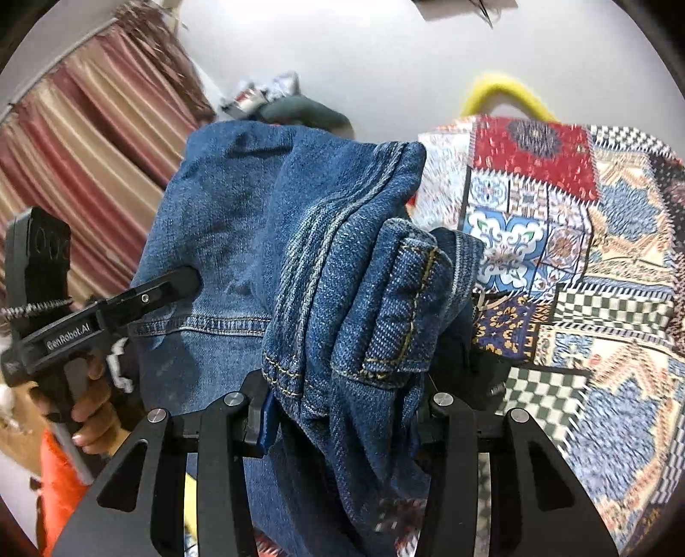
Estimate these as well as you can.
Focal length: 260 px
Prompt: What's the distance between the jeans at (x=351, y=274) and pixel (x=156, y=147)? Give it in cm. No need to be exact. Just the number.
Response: 172

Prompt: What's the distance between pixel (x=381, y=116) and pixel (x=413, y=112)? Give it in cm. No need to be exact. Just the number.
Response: 18

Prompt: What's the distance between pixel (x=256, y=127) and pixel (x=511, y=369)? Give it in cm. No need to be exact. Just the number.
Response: 33

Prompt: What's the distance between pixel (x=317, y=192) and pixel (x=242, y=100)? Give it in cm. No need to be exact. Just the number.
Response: 150

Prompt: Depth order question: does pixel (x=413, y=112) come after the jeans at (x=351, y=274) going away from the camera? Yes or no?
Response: Yes.

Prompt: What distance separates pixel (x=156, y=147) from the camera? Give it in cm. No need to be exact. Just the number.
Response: 116

